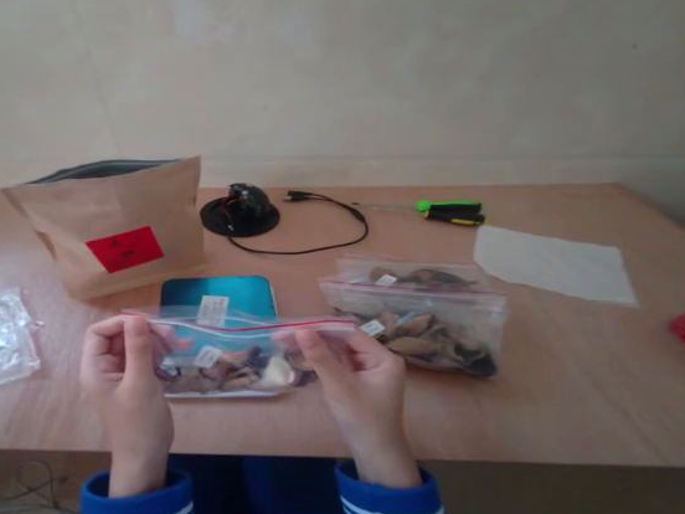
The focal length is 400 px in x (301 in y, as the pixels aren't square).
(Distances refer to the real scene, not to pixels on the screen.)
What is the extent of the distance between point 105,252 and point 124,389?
0.197 metres

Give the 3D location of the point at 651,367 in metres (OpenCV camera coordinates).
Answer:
(0.292, 0.147, 0.512)

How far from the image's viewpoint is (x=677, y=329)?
21.78 inches

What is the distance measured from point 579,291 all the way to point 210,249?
0.463 m

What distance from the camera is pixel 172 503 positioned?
8.77 inches

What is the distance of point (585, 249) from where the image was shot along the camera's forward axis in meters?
0.664

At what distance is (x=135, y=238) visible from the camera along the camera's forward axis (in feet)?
1.172

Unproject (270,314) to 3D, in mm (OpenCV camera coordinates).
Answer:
(-78, 83, 429)

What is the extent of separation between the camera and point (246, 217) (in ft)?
1.911

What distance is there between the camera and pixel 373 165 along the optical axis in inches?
26.88

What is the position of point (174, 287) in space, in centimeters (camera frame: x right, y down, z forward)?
(-19.3, 4.9, 43.1)

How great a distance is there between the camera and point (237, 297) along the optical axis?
44.1 cm

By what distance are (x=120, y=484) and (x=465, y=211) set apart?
62.0 cm

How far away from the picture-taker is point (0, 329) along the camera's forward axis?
358mm

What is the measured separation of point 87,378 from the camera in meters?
0.223

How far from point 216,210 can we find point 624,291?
53.3cm

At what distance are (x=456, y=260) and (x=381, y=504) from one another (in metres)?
0.405
